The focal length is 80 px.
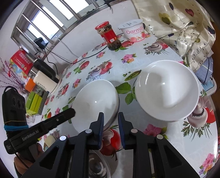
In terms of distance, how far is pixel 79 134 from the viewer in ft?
0.235

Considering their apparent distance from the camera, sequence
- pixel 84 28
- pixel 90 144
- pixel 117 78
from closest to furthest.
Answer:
pixel 90 144
pixel 117 78
pixel 84 28

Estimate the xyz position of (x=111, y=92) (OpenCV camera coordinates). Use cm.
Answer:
(0.3, -0.1, 14.7)

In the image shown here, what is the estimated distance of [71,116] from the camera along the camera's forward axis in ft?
0.461

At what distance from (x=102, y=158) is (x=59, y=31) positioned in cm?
77.3

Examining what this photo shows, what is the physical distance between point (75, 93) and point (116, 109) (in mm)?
251

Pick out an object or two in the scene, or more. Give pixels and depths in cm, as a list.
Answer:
- steel bowl (96, 164): 14.7 cm

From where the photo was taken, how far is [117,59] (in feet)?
0.992

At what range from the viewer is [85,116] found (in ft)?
0.562

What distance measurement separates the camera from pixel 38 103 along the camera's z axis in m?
0.495

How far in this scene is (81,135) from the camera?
0.070 m

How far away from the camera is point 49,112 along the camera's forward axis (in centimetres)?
38.6

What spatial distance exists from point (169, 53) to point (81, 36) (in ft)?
1.707

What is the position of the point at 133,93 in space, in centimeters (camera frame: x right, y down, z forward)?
(5.7, 0.0, 20.0)

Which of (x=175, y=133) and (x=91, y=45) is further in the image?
(x=91, y=45)

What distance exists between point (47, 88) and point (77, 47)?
0.354 metres

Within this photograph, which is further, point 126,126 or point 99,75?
point 99,75

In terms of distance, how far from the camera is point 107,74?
0.937 ft
